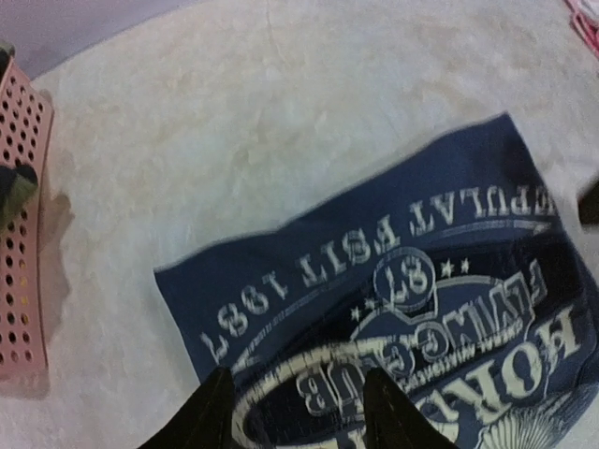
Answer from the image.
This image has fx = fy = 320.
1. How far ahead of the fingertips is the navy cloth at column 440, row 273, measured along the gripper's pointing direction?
79 mm
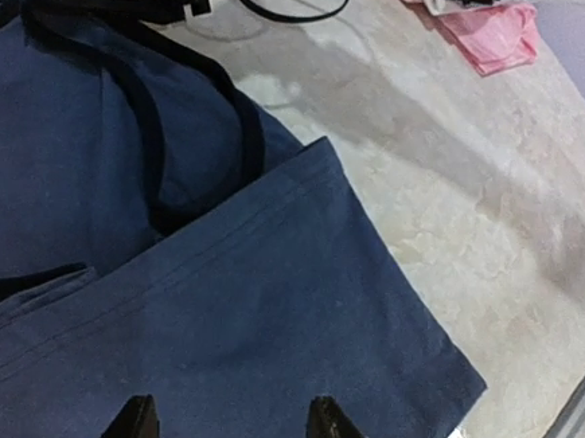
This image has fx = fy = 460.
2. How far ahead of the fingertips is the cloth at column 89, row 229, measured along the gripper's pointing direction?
152 mm
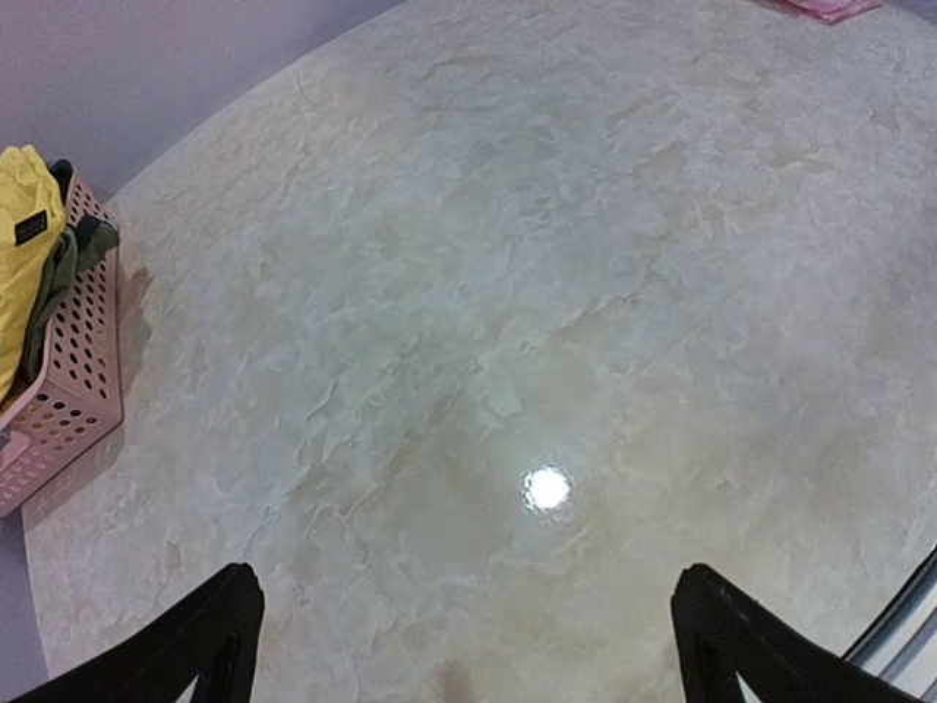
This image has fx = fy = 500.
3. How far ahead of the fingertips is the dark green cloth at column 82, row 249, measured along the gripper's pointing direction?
237 mm
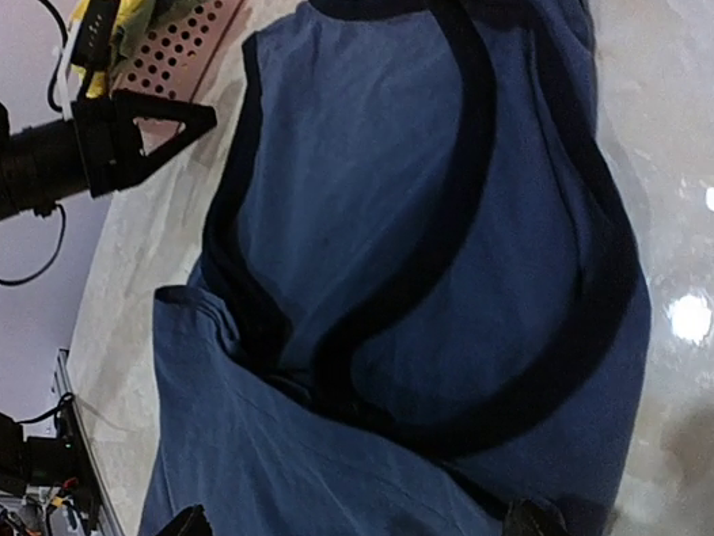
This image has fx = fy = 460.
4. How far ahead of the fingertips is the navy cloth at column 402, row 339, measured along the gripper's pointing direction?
94 mm
